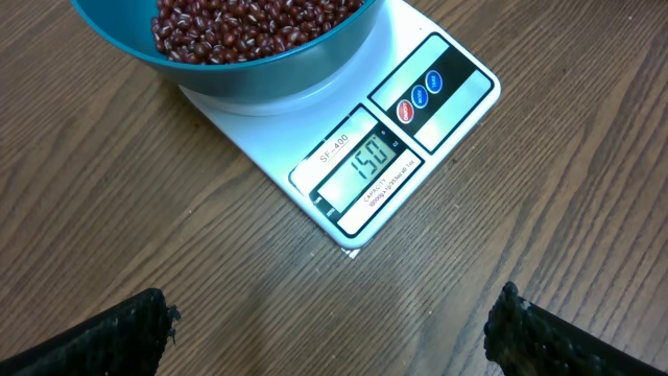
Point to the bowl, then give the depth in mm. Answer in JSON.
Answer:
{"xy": [261, 64], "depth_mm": 136}

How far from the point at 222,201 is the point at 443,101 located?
16.0 cm

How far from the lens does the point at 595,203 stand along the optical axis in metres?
0.216

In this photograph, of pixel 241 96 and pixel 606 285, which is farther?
pixel 606 285

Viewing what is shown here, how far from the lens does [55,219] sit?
0.757ft

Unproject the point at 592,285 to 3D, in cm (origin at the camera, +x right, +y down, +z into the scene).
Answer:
(15.6, 5.9, 20.4)

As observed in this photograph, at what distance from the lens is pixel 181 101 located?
0.249 m

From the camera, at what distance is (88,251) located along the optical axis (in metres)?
0.224

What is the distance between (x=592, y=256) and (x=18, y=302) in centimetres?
36.6

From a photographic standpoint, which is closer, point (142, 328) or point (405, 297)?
point (142, 328)

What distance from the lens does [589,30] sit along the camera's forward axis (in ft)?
0.810

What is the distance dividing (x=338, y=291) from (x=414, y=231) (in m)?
0.061

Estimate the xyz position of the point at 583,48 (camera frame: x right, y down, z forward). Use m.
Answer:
(0.181, -0.102, 0.243)

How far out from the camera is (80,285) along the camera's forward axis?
21.9cm

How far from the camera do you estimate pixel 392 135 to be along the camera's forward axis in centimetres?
21.5

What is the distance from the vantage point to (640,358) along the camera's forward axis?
0.633 feet

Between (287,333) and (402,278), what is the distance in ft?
0.256

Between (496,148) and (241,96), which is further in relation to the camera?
(496,148)
